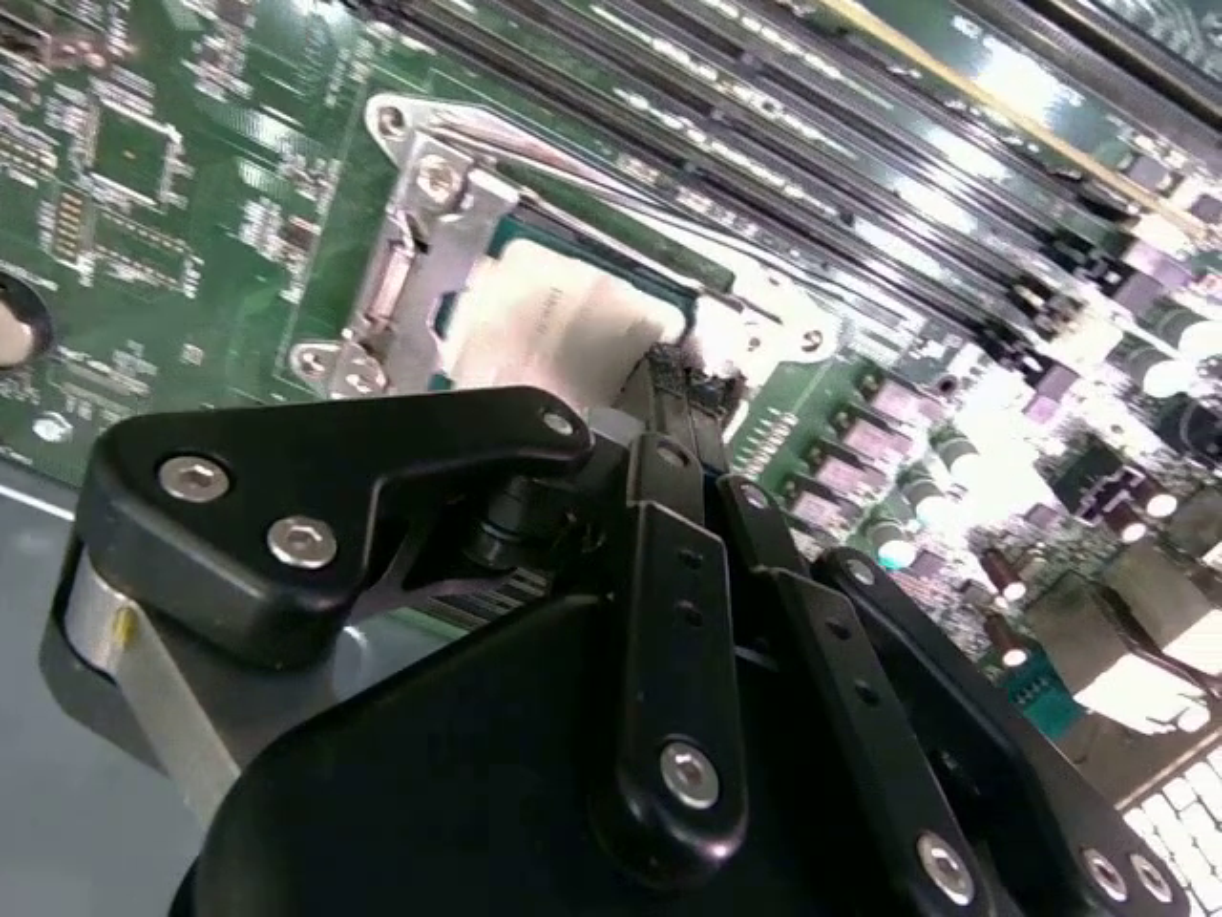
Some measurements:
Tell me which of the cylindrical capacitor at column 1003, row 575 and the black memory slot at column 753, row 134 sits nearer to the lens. The black memory slot.
